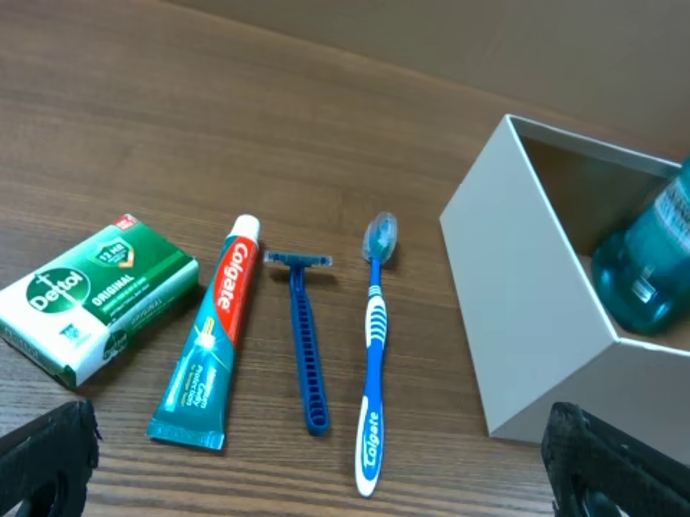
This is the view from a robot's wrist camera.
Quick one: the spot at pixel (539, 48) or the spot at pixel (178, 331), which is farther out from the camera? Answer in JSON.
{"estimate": "spot at pixel (539, 48)"}
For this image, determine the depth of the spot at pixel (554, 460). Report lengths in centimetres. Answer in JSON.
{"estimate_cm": 9.4}
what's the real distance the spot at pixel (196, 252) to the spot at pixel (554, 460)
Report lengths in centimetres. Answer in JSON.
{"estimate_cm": 24.4}
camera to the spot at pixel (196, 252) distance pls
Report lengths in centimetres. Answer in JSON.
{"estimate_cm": 29.2}
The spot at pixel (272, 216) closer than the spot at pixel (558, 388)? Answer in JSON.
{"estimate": false}
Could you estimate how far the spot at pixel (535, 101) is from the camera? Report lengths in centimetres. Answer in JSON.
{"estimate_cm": 64.8}
